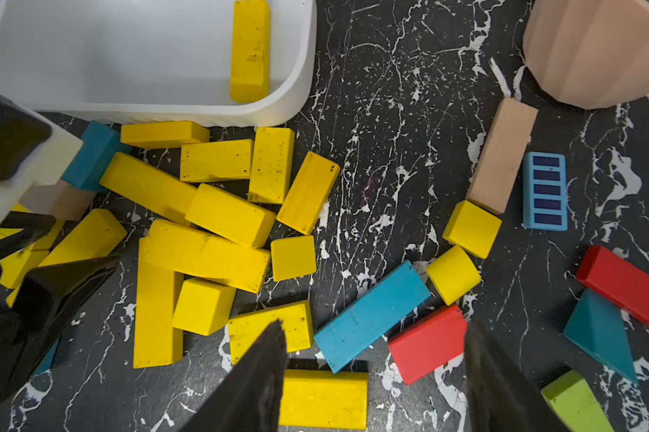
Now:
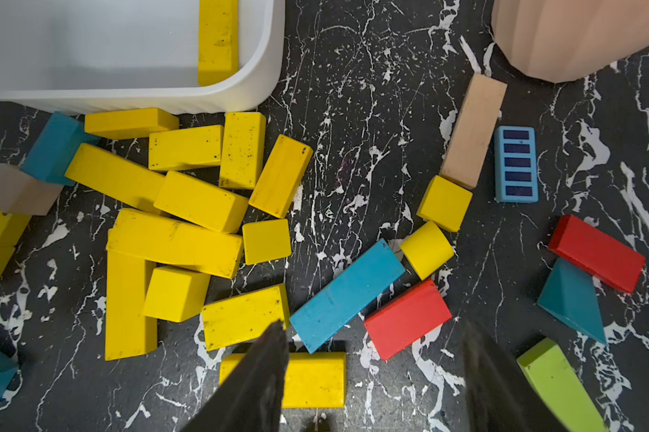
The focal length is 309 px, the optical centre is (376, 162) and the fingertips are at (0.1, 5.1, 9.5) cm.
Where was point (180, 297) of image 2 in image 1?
[209, 311]
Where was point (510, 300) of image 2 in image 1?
[535, 329]
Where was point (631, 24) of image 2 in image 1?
out of view
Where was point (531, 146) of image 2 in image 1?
[561, 174]
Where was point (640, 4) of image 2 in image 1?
out of view
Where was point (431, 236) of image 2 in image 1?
[458, 260]
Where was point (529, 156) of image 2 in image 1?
[559, 184]
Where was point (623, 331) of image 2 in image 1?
out of view
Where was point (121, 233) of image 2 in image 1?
[153, 244]
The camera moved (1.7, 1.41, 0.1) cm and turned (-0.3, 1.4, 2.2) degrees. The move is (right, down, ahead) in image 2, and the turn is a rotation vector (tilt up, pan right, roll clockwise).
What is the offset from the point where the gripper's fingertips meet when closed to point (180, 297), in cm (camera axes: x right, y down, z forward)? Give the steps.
In image 1: (209, 311)
Lens distortion: small
With the camera's turn undone = (209, 311) rotated by (0.3, -1.4, -2.2) degrees = (205, 318)
Disparity in x = 205 − 180 = 25 px
Pixels from centre = 205 − 376 = -171 px
Depth = (focal length × move right − pixels from centre × move ahead) ÷ disparity = (309 × 1.7 − (-171) × 0.1) ÷ 25 = (525.3 − (-17.1)) ÷ 25 = 542.4 ÷ 25 = 21.7 cm
Right of the camera ≈ -13.7 cm
Down from the camera ≈ 8.9 cm
From the fingertips = (right, down, depth) − fingertips = (-13.7, 8.9, 21.7) − (0.1, 5.1, 9.5) = (-13.8, 3.8, 12.2) cm
Between the fingers? no
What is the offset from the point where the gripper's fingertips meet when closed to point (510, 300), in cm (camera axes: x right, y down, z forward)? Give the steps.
In image 1: (535, 329)
Lens distortion: small
With the camera's turn undone = (535, 329) rotated by (0.3, -1.4, -2.2) degrees = (531, 319)
Disparity in x = 531 − 510 = 21 px
Pixels from centre = 531 − 376 = 155 px
Depth = (focal length × move right − pixels from centre × move ahead) ÷ disparity = (309 × 1.7 − 155 × 0.1) ÷ 21 = (525.3 − 15.5) ÷ 21 = 509.8 ÷ 21 = 24.3 cm
Right of the camera ≈ 10.6 cm
Down from the camera ≈ 10.2 cm
From the fingertips = (right, down, depth) − fingertips = (10.6, 10.2, 24.3) − (0.1, 5.1, 9.5) = (10.5, 5.1, 14.8) cm
Between the fingers? no
